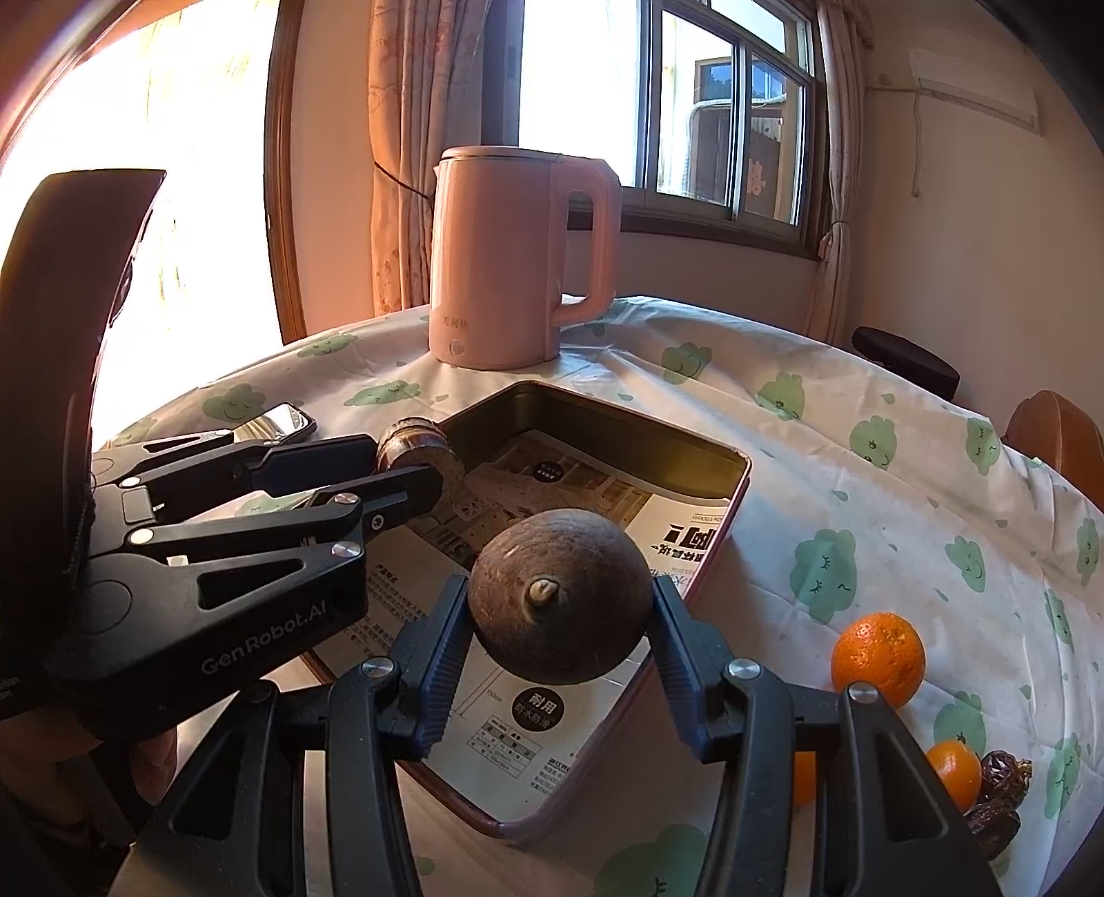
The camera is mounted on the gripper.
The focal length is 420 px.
For the brown round fruit near x=561, y=586 versus the tangerine near x=880, y=649, the deeper object is the tangerine.
The true width of the brown round fruit near x=561, y=586 is 4.5 cm.
